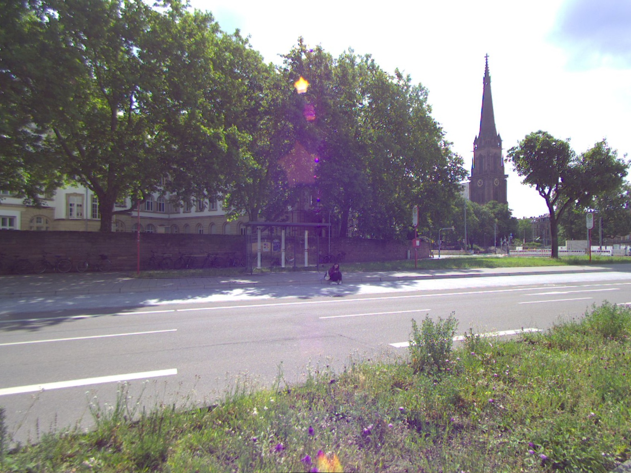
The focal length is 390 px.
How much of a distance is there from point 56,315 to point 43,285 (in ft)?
18.8

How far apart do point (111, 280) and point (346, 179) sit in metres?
17.1

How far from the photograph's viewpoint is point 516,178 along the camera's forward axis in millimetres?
35726

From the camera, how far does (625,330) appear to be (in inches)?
216

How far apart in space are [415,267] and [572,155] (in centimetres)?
2123

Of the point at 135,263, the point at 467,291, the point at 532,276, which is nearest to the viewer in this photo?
the point at 467,291

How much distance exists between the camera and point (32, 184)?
23889mm

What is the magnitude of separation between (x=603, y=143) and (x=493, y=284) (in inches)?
944

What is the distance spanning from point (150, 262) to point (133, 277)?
7.57 meters

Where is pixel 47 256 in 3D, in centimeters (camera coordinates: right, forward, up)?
(-1425, 2080, -101)

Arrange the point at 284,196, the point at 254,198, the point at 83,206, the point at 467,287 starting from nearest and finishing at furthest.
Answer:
1. the point at 467,287
2. the point at 254,198
3. the point at 284,196
4. the point at 83,206

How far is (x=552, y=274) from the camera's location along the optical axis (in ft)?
64.7

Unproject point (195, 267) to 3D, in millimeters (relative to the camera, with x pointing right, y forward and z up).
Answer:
(-6662, 21698, -1664)

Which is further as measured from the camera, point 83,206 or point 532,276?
point 83,206

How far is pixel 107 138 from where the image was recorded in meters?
20.0

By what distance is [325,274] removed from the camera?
17.4 meters

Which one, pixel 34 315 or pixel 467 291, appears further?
pixel 467 291

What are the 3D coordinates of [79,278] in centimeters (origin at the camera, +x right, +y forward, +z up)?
(-1002, 1660, -171)

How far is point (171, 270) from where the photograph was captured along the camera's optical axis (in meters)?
20.0

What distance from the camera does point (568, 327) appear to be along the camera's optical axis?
6.16 metres

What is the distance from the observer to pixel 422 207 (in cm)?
4260

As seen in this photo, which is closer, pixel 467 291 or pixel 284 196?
pixel 467 291

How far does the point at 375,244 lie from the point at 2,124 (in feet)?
111
